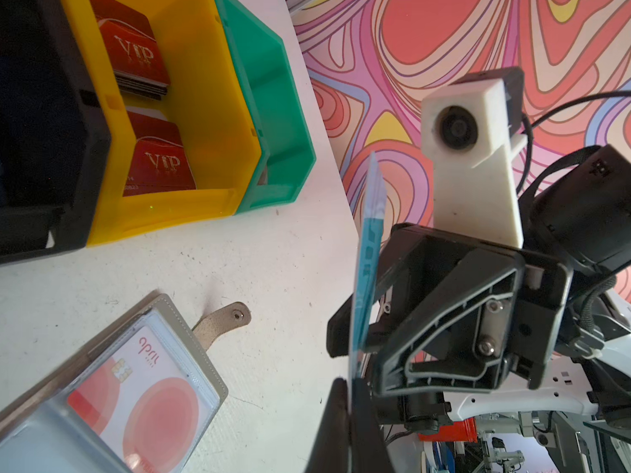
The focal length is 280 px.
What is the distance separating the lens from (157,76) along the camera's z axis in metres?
0.251

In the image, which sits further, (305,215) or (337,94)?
(337,94)

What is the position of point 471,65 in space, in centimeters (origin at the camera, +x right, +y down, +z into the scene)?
(33.6, -34.2, 56.5)

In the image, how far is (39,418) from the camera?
158 millimetres

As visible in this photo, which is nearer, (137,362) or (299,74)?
(137,362)

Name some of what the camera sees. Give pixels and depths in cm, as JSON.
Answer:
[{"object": "grey card holder", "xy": [20, 450], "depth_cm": 15.0}]

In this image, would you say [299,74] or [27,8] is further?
[299,74]

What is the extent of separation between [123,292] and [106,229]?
0.189 feet

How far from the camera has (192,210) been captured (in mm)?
230

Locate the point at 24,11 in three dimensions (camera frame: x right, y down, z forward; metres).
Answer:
(-0.124, -0.092, 0.138)

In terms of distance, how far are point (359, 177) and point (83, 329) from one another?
0.624 m

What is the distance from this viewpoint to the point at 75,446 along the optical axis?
0.165 metres

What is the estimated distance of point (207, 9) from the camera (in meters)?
0.239

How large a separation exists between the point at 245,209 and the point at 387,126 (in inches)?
19.74

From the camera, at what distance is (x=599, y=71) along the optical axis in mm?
483

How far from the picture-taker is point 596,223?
0.501 ft

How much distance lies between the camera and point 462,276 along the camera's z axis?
122mm

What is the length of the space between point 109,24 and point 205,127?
85 mm
